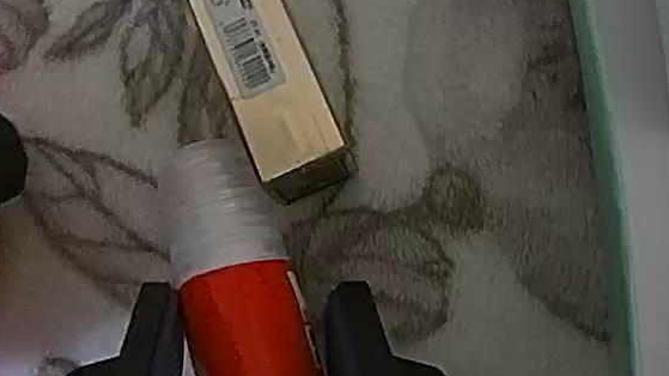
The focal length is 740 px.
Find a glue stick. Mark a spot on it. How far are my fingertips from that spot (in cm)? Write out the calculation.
Where the fingertips would meet: pixel (253, 315), depth ≈ 12.9 cm
Glue stick: pixel (244, 314), depth ≈ 10.9 cm
Forward = object depth − fingertip depth = 10.9 − 12.9 = -2.0 cm
Right of the fingertips ≈ -0.2 cm
Down from the fingertips ≈ -0.6 cm
Distance = √(forward² + right² + down²) = √((-2.0)² + (-0.2)² + (-0.6)²) = 2.1 cm
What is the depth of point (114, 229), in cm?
14.1
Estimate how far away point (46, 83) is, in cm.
15.4
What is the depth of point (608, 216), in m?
0.109
